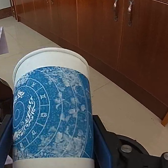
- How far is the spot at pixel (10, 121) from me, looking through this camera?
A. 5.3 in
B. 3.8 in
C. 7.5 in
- B
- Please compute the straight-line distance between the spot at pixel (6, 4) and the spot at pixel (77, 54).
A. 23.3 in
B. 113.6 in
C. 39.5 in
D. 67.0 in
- B
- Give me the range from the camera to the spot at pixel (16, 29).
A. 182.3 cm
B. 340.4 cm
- A
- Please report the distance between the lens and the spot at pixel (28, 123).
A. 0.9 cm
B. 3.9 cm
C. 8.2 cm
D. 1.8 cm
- C
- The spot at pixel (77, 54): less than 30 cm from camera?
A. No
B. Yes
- B
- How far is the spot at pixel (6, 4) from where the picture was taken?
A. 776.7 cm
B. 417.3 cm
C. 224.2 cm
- C
